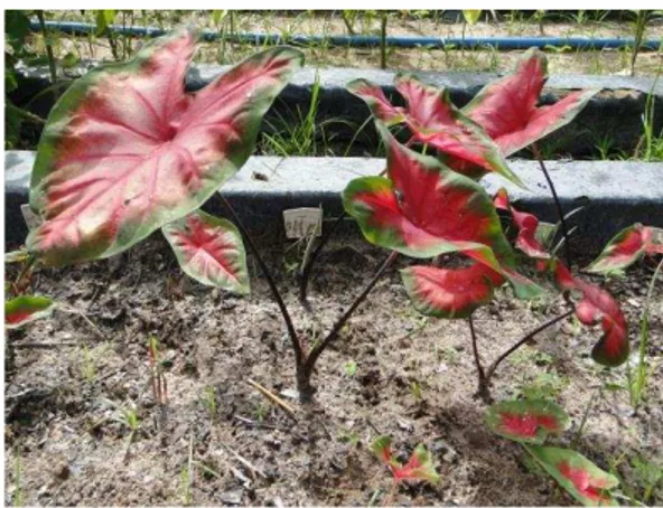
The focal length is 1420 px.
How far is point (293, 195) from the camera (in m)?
1.713
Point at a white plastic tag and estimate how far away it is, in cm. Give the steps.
Position in the image: (302, 222)
Edge pixels: (285, 224), (321, 220)
Size in pixels = sqrt((321 - 285)^2 + (224 - 220)^2) = 36 px
True size ≈ 4.4 cm
Distance from the camera = focal length * true size / size in pixels = 1420 * 4.4 / 36 = 173.6 cm
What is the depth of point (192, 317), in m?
1.650
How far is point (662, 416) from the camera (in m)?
1.548
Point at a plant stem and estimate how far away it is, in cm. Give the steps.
Position in the image: (270, 283)
Edge pixels: (218, 194), (301, 364)
Size in pixels = sqrt((301 - 218)^2 + (364 - 194)^2) = 189 px
True size ≈ 20.2 cm
Distance from the camera = focal length * true size / size in pixels = 1420 * 20.2 / 189 = 151.8 cm
